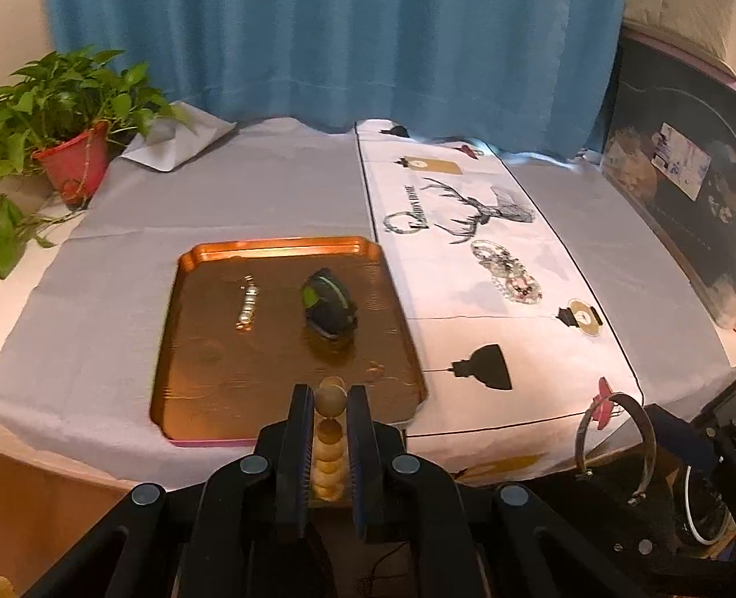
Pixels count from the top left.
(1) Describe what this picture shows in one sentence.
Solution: A robot gripper reaches toward a table where a copper-coloured tray holds a small beaded item and a dark green and black object, with a potted plant and a blue curtain behind.
(2) How far is the blue curtain at pixel (334, 27) from where the picture was taken? Reply in plain English.
Solution: Maybe 53.7 centimeters.
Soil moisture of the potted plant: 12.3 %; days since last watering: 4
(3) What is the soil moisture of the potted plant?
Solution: 12.3 %
(4) What depth does the camera see the potted plant at pixel (68, 160) at? Reply in plain English.
Solution: Roughly 40.3 centimeters.
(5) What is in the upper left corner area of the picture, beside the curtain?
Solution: It is a leafy green plant growing in a red pot.
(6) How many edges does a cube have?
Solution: A cube has twelve edges.
